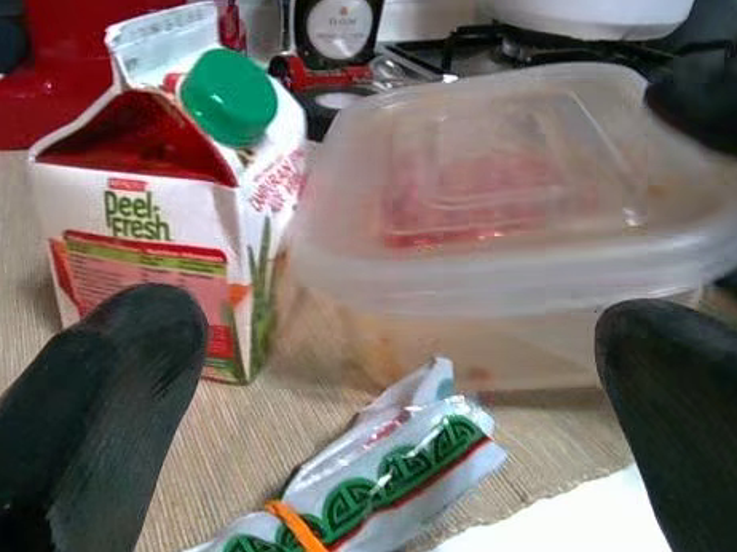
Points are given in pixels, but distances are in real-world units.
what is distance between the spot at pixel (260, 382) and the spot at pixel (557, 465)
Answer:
9.7 centimetres
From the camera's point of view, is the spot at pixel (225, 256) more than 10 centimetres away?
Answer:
Yes
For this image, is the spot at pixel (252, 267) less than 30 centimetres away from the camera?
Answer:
Yes
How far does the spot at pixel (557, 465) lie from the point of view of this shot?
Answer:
19.7 centimetres
